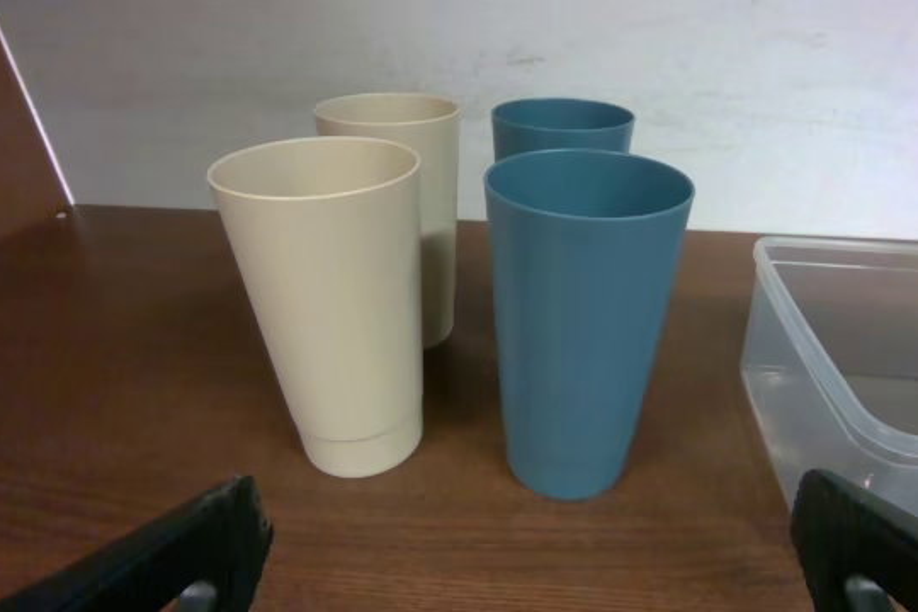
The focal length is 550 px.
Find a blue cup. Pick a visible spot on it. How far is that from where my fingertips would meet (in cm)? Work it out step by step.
Where the fingertips would meet: at (529, 502), depth ≈ 9.5 cm
Blue cup: at (558, 347), depth ≈ 23.8 cm
Ahead = object depth − fingertip depth = 23.8 − 9.5 = 14.3 cm
Right of the fingertips ≈ 1.1 cm
Down from the fingertips ≈ -1.6 cm
Straight-line distance = √(ahead² + right² + down²) = √(14.3² + 1.1² + (-1.6)²) = 14.4 cm
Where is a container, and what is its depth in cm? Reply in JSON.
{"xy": [910, 374], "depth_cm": 39.0}
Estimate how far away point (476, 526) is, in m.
0.282
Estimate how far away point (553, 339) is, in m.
0.236
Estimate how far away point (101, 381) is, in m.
0.371
